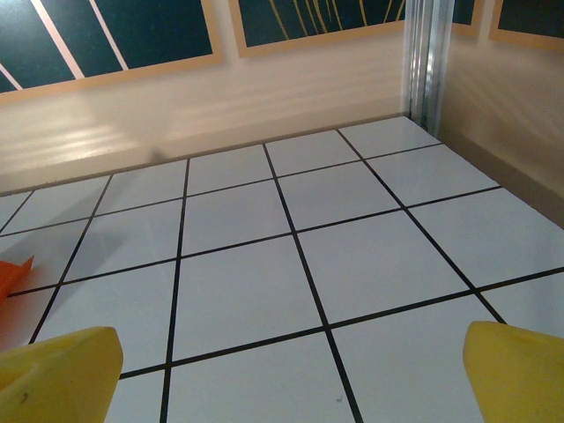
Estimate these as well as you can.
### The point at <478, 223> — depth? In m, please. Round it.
approximately 0.28 metres

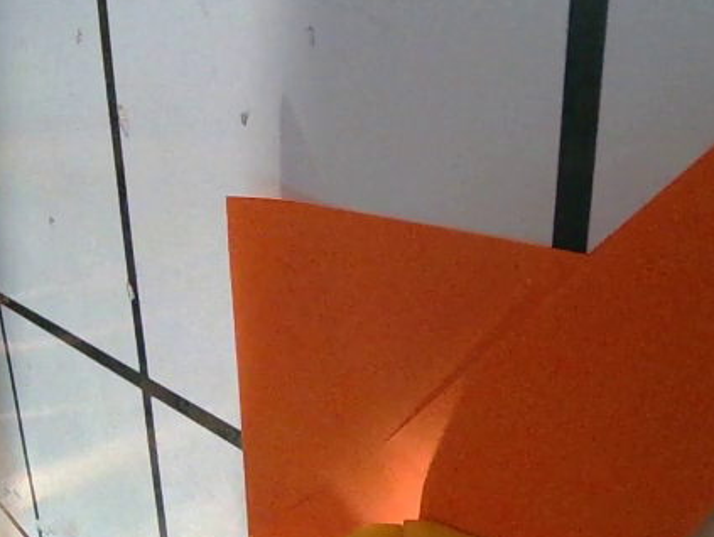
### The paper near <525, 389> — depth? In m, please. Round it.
approximately 0.07 metres

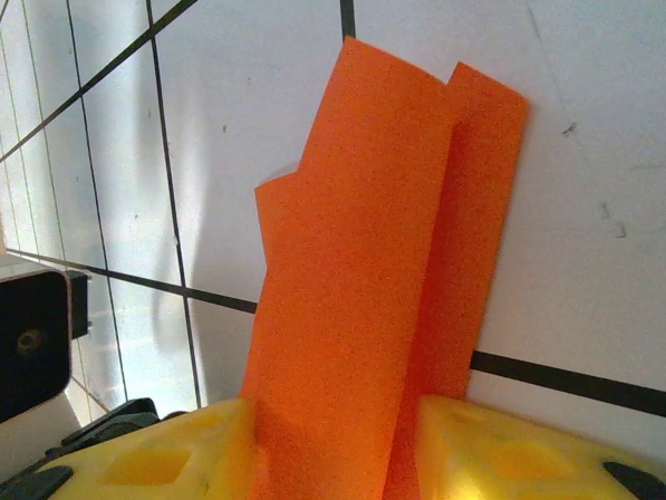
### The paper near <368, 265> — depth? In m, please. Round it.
approximately 0.08 metres

